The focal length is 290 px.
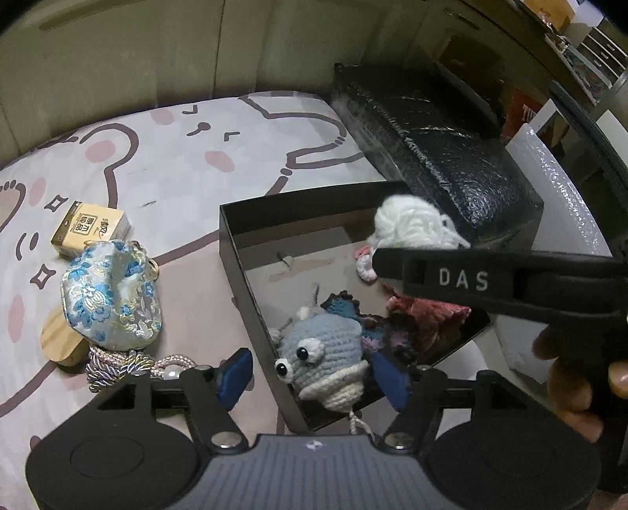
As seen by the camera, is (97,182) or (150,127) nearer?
(97,182)

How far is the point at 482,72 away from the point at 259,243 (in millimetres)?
692

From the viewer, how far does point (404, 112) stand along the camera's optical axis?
0.355 m

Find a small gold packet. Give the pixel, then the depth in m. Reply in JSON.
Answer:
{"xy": [90, 230], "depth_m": 0.219}

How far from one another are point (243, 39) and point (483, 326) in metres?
0.489

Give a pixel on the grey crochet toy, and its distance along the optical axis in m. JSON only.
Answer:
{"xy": [320, 353], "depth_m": 0.128}

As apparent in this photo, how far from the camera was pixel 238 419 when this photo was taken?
0.704ft

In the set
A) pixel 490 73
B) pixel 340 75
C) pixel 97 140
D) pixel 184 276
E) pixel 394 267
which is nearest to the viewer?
pixel 394 267

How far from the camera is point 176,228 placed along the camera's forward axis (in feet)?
0.895

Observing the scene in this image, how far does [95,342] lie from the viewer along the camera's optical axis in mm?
162

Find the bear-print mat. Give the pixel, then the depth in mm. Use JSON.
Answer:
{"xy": [176, 156], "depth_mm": 313}

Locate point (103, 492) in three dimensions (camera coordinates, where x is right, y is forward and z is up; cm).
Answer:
(-4.0, 3.4, -4.0)

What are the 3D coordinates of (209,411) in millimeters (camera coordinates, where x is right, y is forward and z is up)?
(-28, 72, -35)

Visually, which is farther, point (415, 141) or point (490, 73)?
point (490, 73)

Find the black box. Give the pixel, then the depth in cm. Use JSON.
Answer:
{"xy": [251, 297], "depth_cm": 19.1}

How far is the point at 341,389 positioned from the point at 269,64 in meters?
0.481

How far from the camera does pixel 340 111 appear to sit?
1.399ft

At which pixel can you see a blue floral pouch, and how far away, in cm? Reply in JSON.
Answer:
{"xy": [112, 294], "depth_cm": 17.6}

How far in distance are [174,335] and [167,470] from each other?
0.672ft

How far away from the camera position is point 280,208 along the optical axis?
0.253 m

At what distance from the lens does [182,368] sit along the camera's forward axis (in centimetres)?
18.8

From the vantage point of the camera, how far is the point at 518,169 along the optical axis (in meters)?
0.388
